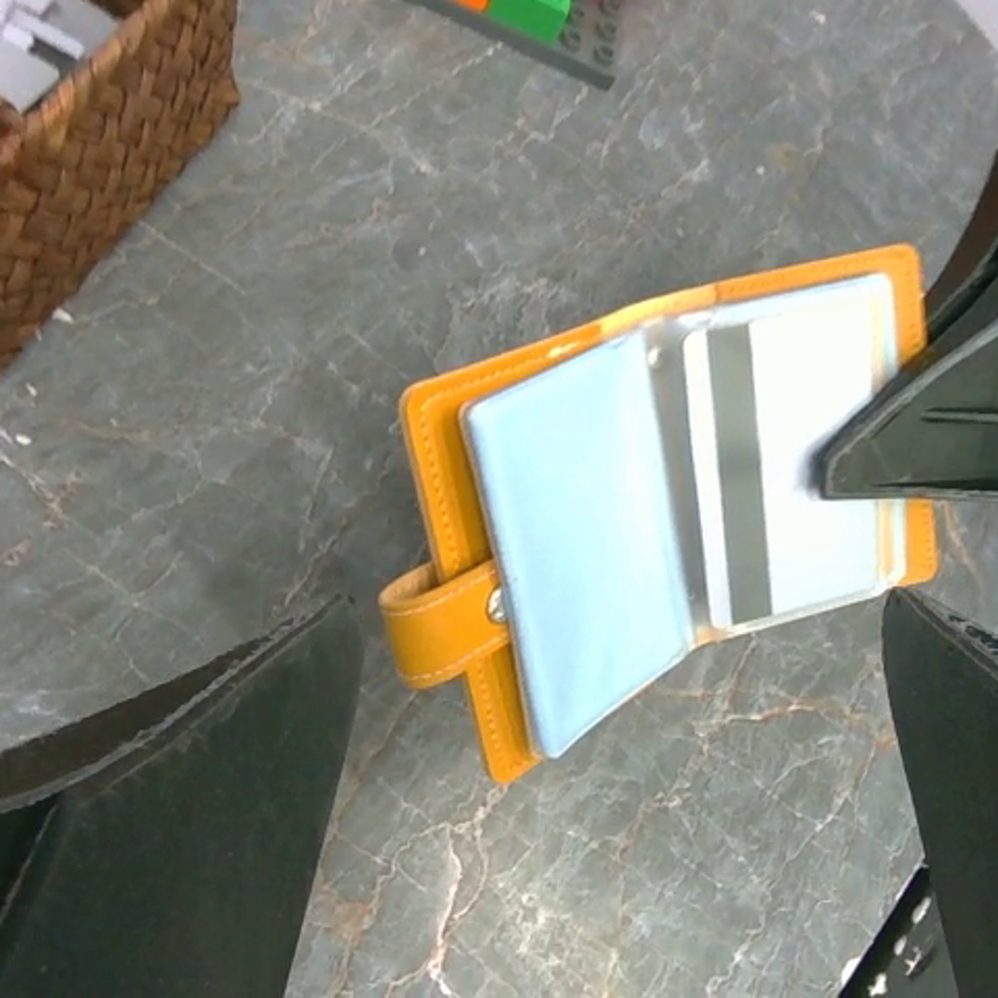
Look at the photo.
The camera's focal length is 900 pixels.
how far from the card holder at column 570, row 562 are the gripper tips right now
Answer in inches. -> 2.6in
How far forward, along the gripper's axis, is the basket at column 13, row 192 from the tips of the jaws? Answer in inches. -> 4.4in
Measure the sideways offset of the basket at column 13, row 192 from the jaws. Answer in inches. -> left by 5.7in
